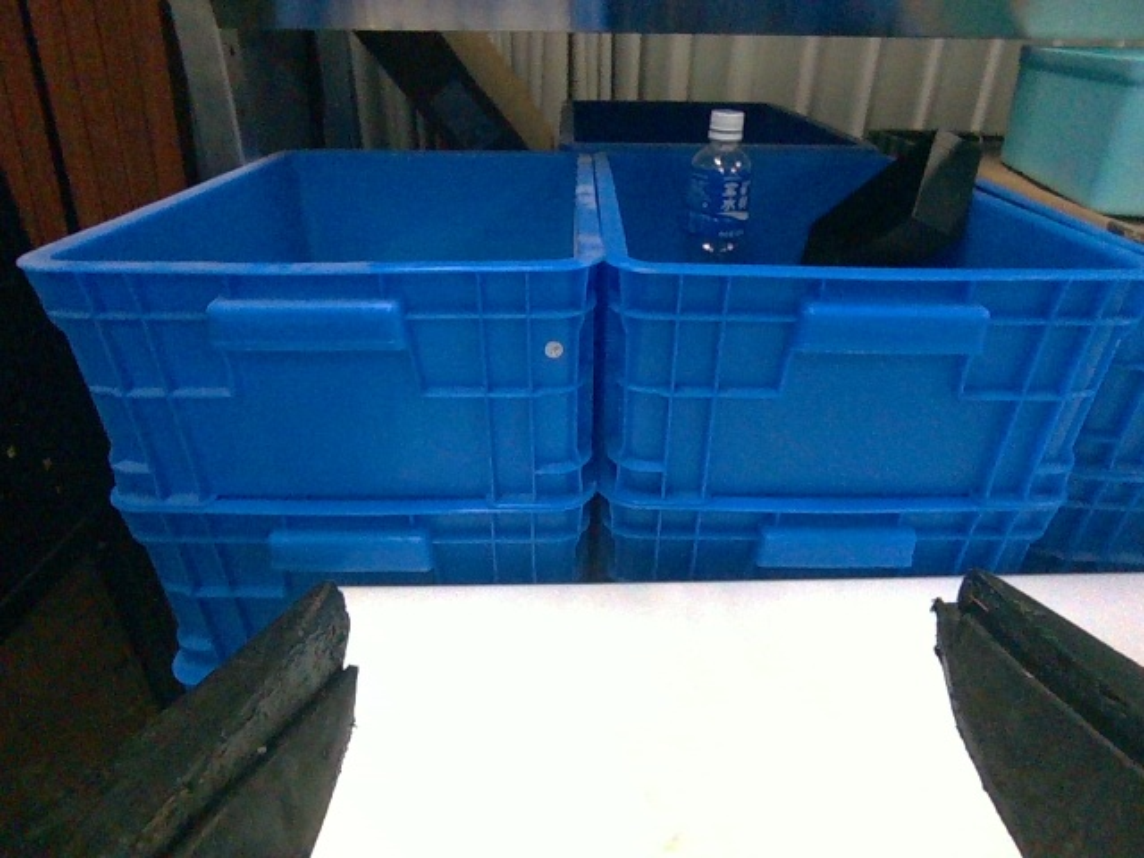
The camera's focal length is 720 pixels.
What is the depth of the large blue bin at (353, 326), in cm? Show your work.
Physical size ≈ 29.9 cm
Endpoints: (57, 324), (590, 328)
Apparent size = √((590 - 57)² + (328 - 324)²) = 533 px
Depth = focal length · physical size / apparent size = 720 · 29.9 / 533 = 40.4 cm
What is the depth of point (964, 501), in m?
0.475
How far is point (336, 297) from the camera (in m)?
0.384
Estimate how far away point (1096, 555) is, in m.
0.547
